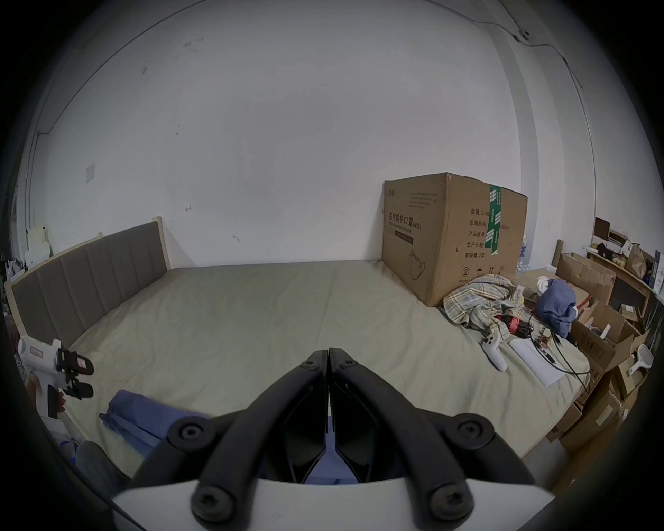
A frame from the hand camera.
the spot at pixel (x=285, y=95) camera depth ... 851 millimetres
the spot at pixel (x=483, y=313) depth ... 502 millimetres
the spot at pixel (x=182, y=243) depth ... 1083 millimetres
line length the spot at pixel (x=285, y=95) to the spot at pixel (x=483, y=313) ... 1433 millimetres
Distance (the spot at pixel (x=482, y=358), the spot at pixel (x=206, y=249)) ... 1480 millimetres
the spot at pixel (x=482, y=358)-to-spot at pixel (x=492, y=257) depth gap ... 236 millimetres
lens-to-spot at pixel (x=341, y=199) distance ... 1110 millimetres
